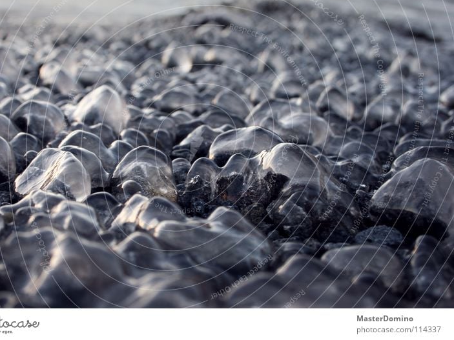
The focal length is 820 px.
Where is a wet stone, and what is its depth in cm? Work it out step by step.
Location: (55, 175)
Opposite edges: (19, 175), (90, 178)
Apparent span = √((90 − 19)² + (178 − 175)²) = 71 px
Physical span ≈ 4.0 cm
Distance = focal length × physical span ÷ apparent span = 820 × 4.0 ÷ 71 = 46.2 cm
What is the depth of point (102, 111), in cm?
59.8
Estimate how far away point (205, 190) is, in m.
0.48
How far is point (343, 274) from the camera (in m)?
0.40
